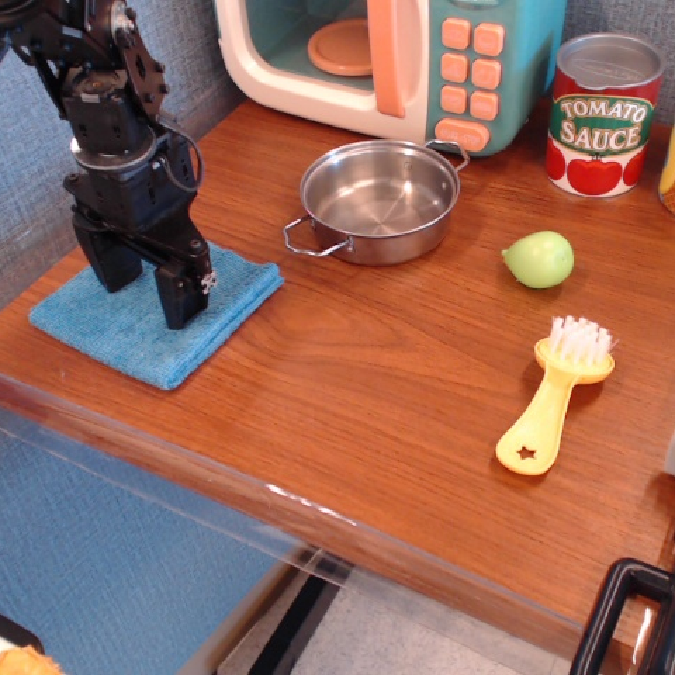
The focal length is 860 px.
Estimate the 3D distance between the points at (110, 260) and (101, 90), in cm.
12.8
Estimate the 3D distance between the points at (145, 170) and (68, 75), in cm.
5.6
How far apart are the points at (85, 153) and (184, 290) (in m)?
0.087
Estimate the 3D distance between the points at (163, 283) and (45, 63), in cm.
12.3
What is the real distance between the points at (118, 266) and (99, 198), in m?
0.068
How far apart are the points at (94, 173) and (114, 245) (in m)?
0.089
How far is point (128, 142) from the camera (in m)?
0.414
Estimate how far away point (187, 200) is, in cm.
47.0
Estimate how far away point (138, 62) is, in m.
0.392
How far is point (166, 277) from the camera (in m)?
0.453
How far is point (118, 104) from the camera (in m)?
0.398
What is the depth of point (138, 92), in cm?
39.5
